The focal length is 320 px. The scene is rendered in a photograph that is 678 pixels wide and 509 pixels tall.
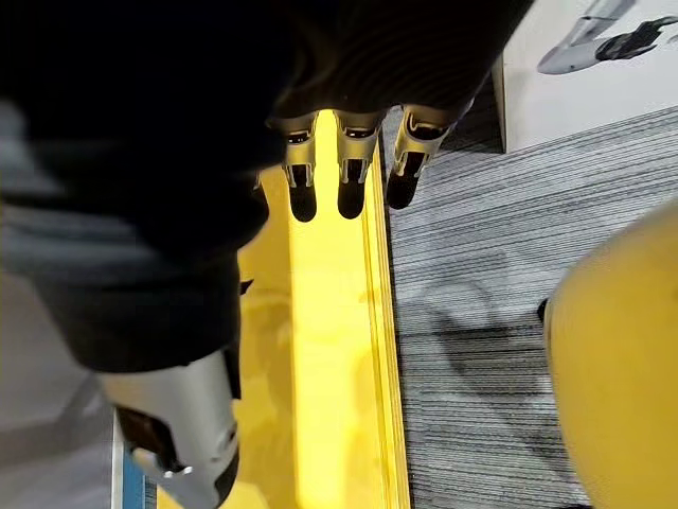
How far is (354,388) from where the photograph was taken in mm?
425

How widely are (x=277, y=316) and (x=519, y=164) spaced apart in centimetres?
47.0

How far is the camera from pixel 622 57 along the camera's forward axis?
1.144 feet

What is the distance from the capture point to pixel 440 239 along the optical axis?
588mm

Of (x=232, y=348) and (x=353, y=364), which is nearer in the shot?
(x=232, y=348)

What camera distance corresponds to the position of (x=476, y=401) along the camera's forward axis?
529mm

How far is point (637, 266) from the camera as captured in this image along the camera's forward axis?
14.2 centimetres

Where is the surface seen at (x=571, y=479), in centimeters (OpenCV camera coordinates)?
(34.8, 30.4, 45.2)

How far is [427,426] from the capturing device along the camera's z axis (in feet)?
1.85

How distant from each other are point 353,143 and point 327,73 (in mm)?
66

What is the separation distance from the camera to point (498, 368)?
519 millimetres

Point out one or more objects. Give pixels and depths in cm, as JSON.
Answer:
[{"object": "yellow shelf board", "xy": [318, 351], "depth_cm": 45.2}]

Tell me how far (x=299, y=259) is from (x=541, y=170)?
418 mm

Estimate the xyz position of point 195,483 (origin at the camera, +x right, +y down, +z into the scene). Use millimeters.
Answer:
(-33, 53, 79)

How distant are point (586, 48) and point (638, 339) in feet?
1.19

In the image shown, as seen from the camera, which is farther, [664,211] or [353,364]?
[353,364]

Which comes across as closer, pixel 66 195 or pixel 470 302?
pixel 66 195

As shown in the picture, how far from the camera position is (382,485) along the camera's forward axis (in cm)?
40.0
